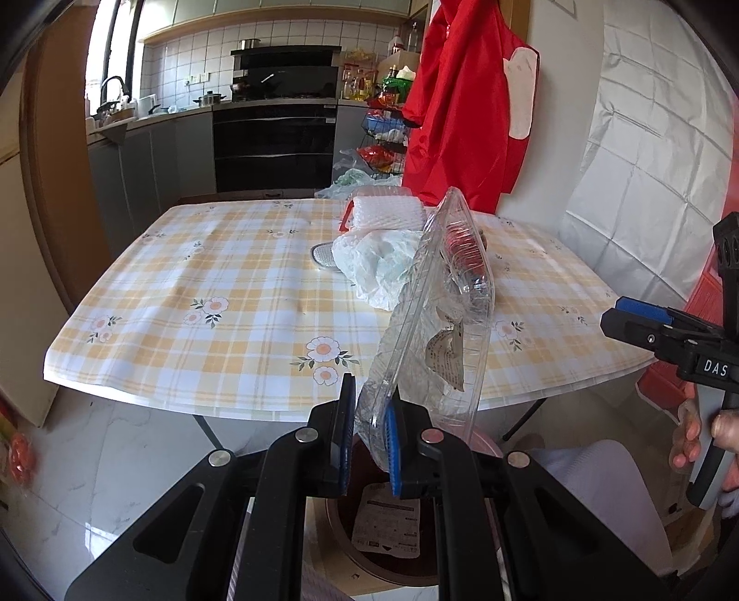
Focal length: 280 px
Compare the depth of the point at 273,137 and the point at 252,319; which is closer to the camera? point at 252,319
How far is the point at 294,237 from where the picture was taken? Use centimetres. 53
Tell me the depth offset from the point at 173,260 to the point at 330,104. Use centimetres. 114
Work out how far the point at 344,312 is from the camera's viewpoint. Use centimetres. 38
Estimate how far from the lens the point at 219,343 is. Use centimetres. 31
